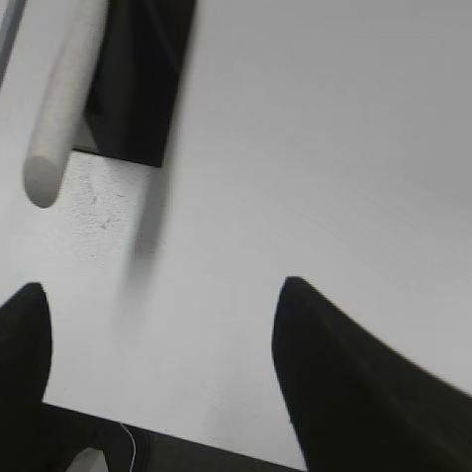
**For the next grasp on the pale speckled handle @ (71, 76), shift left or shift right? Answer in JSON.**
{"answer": "left"}

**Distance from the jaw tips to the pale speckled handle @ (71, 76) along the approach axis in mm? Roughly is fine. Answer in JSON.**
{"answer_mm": 142}

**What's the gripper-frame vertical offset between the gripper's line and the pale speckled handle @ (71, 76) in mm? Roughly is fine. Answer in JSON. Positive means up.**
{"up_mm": 39}

